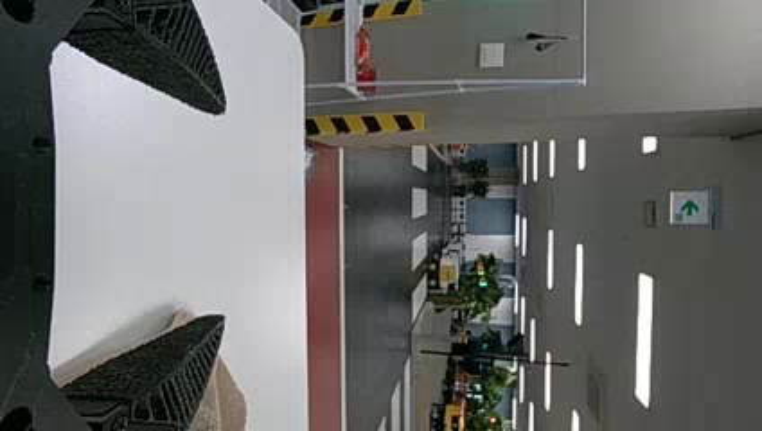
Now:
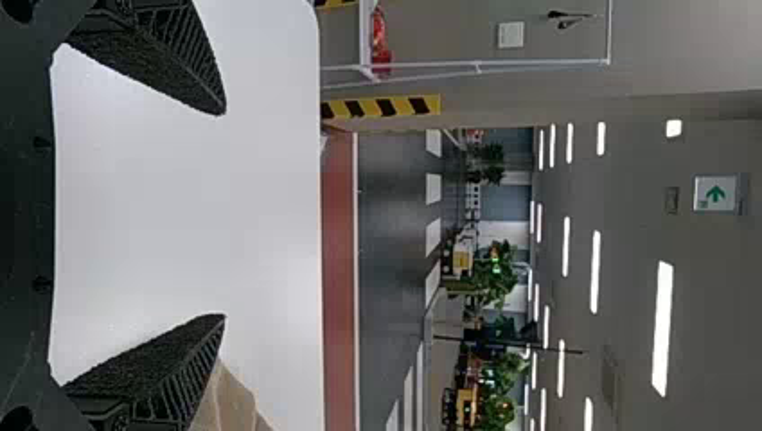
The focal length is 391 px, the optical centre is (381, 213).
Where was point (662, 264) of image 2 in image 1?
[642, 277]
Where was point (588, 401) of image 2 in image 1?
[575, 414]
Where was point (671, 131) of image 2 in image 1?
[647, 148]
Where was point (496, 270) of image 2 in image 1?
[483, 283]
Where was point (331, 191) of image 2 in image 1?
[317, 206]
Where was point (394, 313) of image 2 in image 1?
[381, 328]
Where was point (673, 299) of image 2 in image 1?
[653, 310]
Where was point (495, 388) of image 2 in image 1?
[483, 403]
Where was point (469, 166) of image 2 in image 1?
[455, 180]
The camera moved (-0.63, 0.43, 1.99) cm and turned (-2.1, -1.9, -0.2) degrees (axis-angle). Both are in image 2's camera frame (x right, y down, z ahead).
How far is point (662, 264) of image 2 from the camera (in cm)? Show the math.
In image 1: (642, 277)
Lens distortion: small
With the camera's turn undone = (642, 277) rotated by (2.1, 1.9, 0.2) degrees = (659, 265)
Shift in x = 659 - 662 = -3 px, too small to triangulate
Depth: about 364.4 cm
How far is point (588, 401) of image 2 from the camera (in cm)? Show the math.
In image 1: (575, 414)
Lens distortion: small
With the camera's turn undone = (575, 414) rotated by (2.1, 1.9, 0.2) degrees = (587, 400)
Shift in x = 587 - 588 = -1 px, too small to triangulate
Depth: about 599.4 cm
